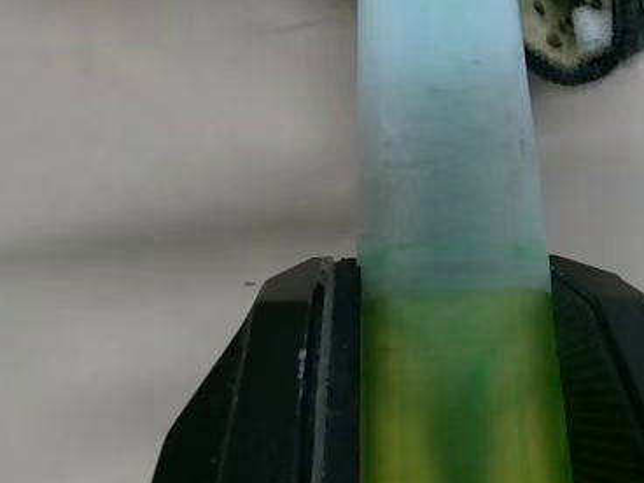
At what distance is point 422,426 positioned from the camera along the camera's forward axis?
80 millimetres

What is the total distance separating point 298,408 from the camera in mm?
64

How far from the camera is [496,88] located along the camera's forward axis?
93mm

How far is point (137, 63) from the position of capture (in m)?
0.176

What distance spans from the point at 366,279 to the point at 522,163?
0.026 m

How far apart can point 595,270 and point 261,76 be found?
120mm

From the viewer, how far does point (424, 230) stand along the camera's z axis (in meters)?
0.088

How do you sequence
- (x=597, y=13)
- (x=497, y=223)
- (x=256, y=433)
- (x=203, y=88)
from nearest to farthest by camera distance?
(x=256, y=433), (x=497, y=223), (x=597, y=13), (x=203, y=88)

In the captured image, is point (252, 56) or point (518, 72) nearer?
point (518, 72)

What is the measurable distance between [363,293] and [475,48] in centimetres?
3.9

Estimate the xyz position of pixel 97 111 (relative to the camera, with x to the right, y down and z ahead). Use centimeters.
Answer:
(-5.5, -3.2, 17.1)

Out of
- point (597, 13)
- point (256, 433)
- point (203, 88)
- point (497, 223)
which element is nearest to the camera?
point (256, 433)

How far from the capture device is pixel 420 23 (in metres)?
0.098

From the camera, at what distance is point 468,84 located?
0.307ft

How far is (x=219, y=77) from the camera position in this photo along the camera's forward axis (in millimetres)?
181

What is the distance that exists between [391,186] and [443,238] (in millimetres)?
10

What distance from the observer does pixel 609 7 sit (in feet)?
0.439

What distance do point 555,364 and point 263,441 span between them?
0.038 meters

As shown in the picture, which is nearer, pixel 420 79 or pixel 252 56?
pixel 420 79

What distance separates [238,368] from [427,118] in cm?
4.4

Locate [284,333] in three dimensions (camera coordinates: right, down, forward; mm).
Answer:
(-4, 9, 72)

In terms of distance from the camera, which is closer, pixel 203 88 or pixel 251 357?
pixel 251 357

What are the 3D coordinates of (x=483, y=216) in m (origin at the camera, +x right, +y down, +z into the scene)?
(0.021, -0.003, 0.087)
